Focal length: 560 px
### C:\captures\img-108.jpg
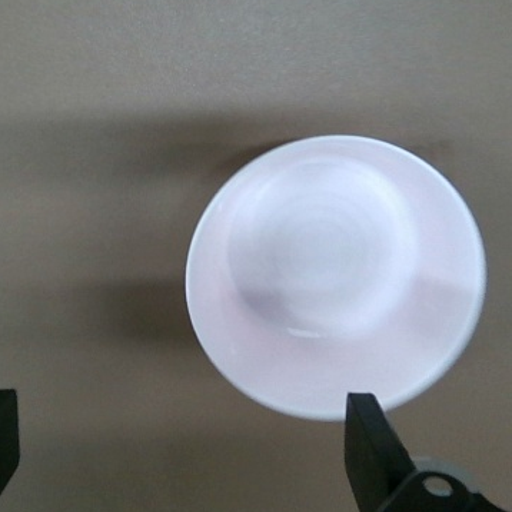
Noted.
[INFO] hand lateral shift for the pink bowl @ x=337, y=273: 69 mm to the right
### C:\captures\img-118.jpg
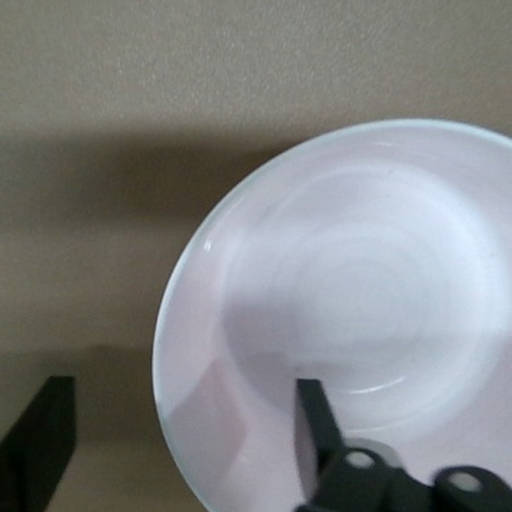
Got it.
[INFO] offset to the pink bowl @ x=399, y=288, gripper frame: 68 mm to the right; 31 mm up; 14 mm forward
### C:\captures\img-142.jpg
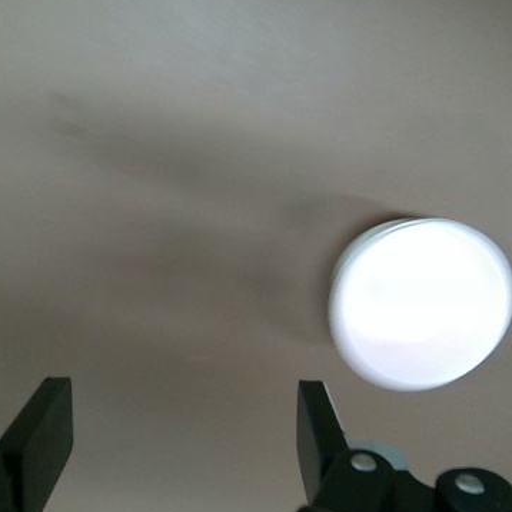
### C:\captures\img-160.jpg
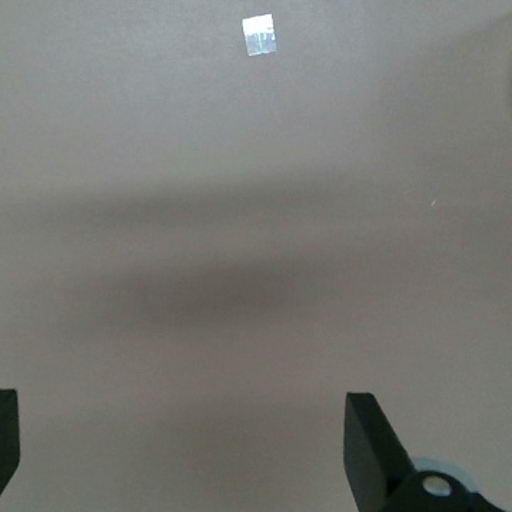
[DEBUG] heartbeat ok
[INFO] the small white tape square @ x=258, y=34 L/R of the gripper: right
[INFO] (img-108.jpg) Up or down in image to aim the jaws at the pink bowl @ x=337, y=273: up
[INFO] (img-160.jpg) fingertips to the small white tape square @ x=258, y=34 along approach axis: 308 mm
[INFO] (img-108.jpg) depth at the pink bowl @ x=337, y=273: 277 mm
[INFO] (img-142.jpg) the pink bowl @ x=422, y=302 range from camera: 420 mm
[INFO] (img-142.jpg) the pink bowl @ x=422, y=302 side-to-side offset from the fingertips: 164 mm to the right
